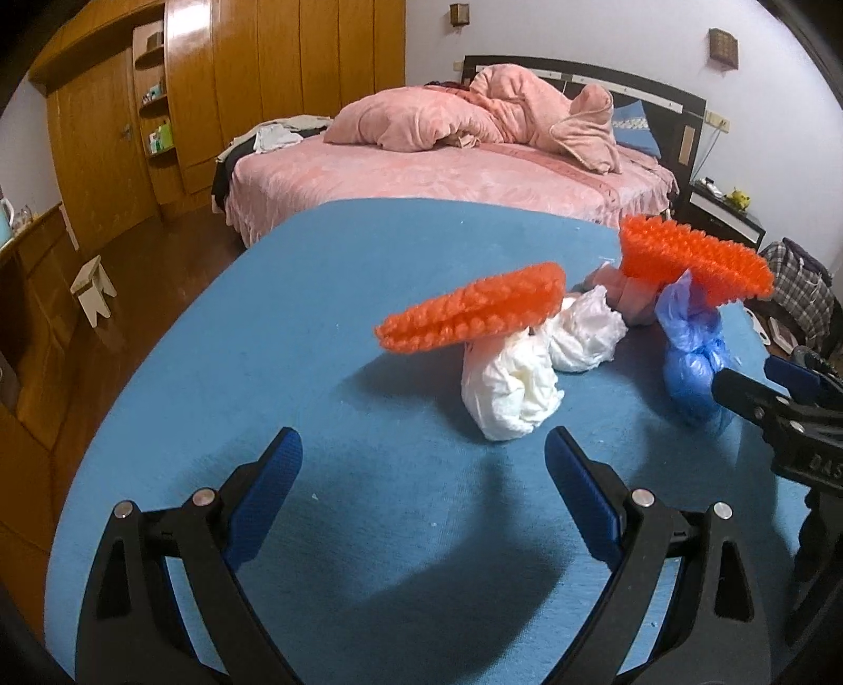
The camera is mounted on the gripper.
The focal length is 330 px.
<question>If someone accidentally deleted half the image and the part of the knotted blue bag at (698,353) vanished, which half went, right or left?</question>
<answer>Right.</answer>
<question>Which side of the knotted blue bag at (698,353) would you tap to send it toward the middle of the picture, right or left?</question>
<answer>Right.</answer>
